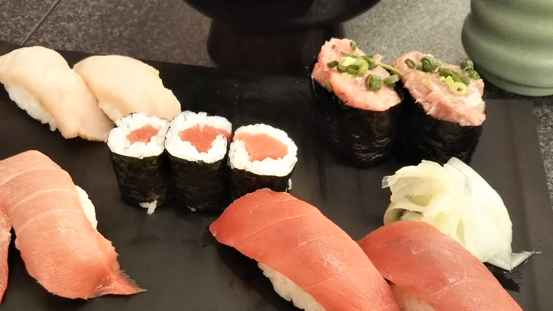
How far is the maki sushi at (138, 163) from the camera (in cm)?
25.5
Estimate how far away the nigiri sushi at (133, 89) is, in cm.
29.1
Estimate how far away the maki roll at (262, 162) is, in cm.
25.4
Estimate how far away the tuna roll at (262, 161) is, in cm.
25.4
